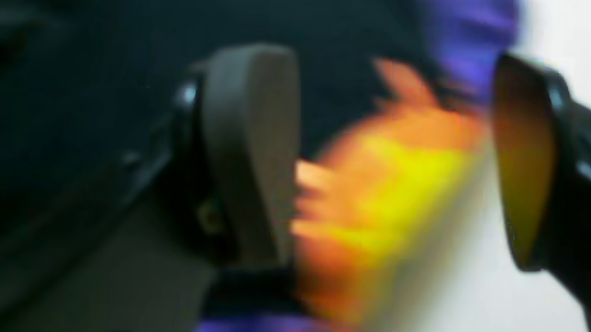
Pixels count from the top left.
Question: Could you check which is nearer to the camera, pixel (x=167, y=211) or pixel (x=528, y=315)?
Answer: pixel (x=167, y=211)

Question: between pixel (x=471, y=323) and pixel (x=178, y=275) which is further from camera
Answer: pixel (x=471, y=323)

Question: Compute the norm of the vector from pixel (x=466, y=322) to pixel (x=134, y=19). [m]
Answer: 0.180 m

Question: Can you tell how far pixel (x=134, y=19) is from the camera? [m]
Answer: 0.229 m

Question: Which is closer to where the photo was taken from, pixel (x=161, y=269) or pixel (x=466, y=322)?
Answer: pixel (x=161, y=269)

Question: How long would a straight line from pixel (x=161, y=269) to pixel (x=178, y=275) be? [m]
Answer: 0.006 m

